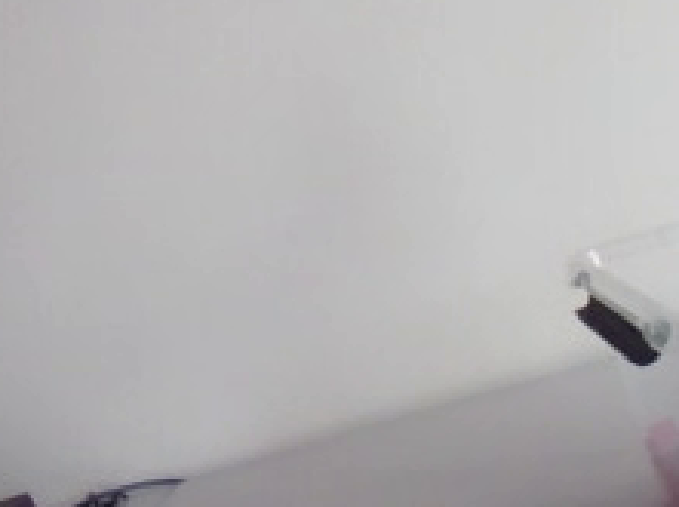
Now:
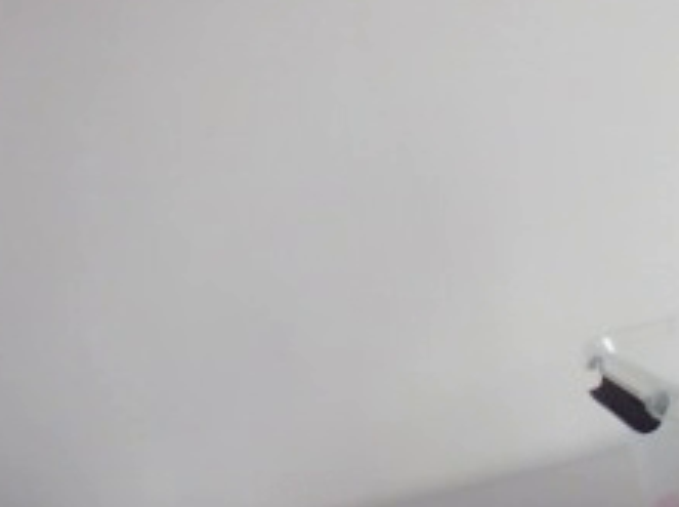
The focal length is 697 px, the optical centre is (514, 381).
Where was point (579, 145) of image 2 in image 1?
[557, 44]
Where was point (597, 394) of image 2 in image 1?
[584, 316]
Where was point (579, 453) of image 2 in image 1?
[562, 365]
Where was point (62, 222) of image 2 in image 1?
[12, 154]
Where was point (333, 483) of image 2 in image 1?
[305, 408]
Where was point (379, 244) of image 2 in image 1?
[345, 154]
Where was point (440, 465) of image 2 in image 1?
[417, 384]
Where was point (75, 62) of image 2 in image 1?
out of view
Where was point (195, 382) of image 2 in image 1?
[157, 310]
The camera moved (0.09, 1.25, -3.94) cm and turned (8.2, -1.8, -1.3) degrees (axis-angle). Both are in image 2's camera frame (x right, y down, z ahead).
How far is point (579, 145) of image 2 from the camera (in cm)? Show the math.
In image 1: (557, 44)
Lens distortion: too large to triangulate
Depth by eye: about 72.1 cm
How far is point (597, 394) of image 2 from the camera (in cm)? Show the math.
In image 1: (584, 316)
Lens distortion: small
Corrected for the turn = (584, 316) rotated by (-8.2, 1.8, 1.3) degrees = (606, 418)
Shift in y = 418 - 394 = 24 px
Pixels from centre = 418 - 381 = 37 px
Depth = (focal length * move down - pixels from centre * move ahead) / shift = (697 * 1.25 - 37 * (-3.94)) / 24 = (871.25 - (-145.78)) / 24 = 1017.03 / 24 = 42.4 cm
